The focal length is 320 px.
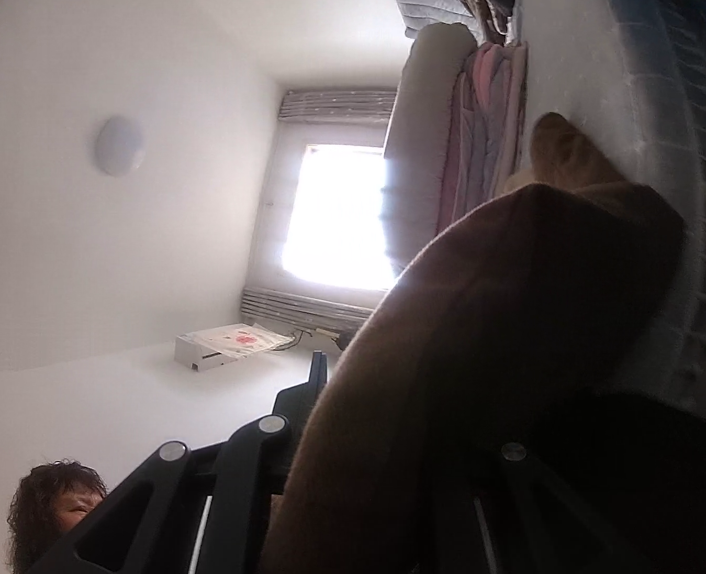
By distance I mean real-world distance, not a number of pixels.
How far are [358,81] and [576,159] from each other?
296.7cm

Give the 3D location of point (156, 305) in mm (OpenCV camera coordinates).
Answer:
(-1438, 142, 2050)

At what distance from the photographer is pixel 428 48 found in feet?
2.336

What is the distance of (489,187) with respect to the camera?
2.794 feet

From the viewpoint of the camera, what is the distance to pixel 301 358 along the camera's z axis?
2.631m

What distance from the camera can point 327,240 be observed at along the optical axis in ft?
9.368

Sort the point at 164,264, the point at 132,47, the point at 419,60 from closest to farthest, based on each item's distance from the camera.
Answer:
the point at 419,60 < the point at 132,47 < the point at 164,264

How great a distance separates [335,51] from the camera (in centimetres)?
221.7

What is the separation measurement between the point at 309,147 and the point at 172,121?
4.523 feet

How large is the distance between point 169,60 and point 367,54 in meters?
1.580

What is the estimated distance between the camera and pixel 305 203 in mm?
2896

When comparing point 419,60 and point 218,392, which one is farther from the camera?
point 218,392

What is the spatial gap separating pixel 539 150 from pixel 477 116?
0.529 metres

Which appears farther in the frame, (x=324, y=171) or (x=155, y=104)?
(x=324, y=171)

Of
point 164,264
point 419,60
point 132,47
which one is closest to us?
point 419,60

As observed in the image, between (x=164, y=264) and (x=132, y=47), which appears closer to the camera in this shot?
(x=132, y=47)

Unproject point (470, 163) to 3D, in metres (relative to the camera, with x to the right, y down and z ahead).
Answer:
(0.339, -0.354, 0.838)

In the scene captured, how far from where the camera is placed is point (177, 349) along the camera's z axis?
77.84 inches

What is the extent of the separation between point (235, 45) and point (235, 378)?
104.39 inches

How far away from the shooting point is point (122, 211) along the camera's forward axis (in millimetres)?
1622

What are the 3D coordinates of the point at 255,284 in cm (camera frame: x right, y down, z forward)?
(-96.4, -2.2, 308.9)

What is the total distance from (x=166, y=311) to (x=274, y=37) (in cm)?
241.8

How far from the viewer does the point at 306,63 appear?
242.2cm
